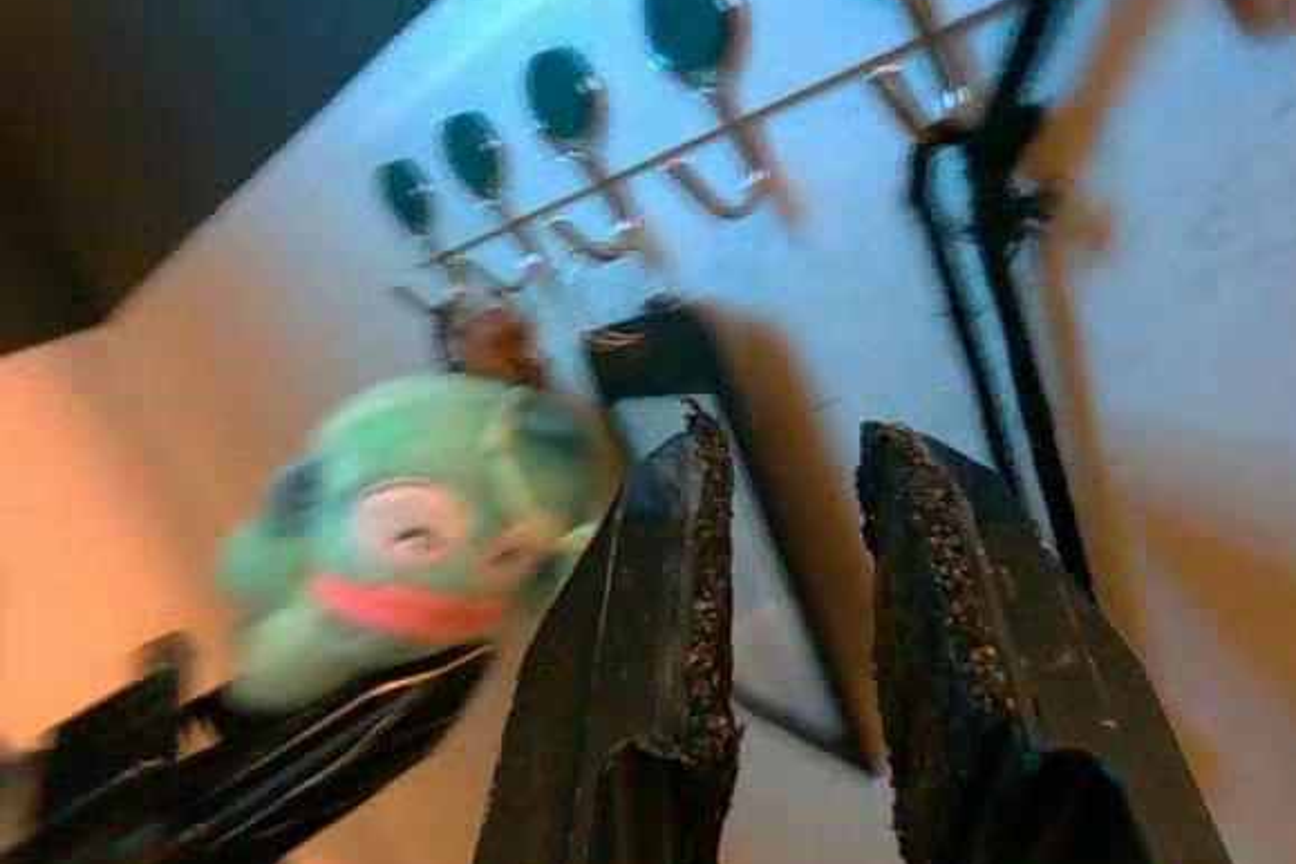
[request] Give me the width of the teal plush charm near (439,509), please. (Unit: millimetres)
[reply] about 60mm
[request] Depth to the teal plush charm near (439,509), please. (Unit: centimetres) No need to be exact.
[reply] about 19cm
